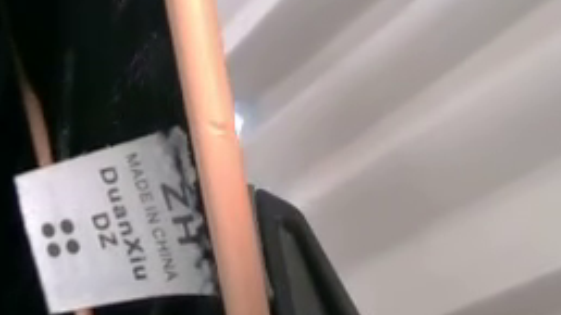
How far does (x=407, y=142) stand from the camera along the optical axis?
4.018 ft

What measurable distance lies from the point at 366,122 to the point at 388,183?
0.13m

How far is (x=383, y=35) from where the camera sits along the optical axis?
1272 mm

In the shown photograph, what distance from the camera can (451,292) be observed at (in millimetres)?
1170

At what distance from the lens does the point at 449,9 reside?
118.4 cm

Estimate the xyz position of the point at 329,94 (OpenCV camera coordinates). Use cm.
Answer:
(8.5, -11.5, 134.8)

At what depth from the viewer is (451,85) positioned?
1182 millimetres

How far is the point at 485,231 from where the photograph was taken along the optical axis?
113.2 centimetres

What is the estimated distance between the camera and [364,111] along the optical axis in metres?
1.31

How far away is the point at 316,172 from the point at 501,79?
0.39 metres

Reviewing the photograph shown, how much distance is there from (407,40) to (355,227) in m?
0.33

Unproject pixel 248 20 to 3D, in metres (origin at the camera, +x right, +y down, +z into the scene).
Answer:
(-0.067, -0.270, 1.434)

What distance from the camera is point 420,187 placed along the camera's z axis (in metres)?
1.21

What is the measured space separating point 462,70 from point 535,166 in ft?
0.64

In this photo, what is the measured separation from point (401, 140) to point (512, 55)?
21.9 cm

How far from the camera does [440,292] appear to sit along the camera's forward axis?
118.2 centimetres

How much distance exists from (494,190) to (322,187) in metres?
0.33

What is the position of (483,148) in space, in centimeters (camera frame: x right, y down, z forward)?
(30.5, -1.1, 113.7)
